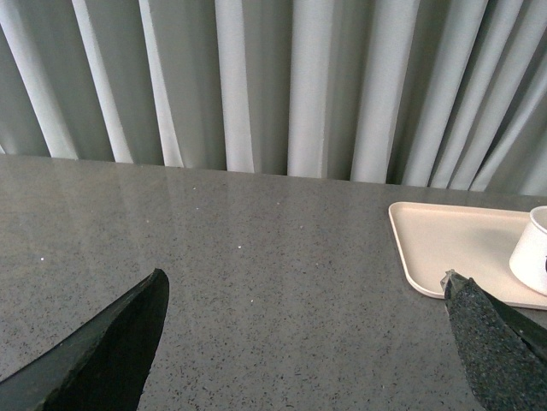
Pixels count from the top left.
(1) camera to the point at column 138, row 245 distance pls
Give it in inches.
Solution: It's roughly 19.6 inches from the lens.
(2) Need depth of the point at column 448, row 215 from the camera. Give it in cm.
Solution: The camera is 58.1 centimeters from the point at column 448, row 215.
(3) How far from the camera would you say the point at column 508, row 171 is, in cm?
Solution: Looks like 65.7 centimeters.
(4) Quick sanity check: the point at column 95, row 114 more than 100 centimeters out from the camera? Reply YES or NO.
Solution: NO
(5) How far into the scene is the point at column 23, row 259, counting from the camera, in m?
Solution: Its depth is about 0.469 meters.
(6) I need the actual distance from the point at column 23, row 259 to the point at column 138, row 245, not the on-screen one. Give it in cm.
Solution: Roughly 15.4 centimeters in a straight line.
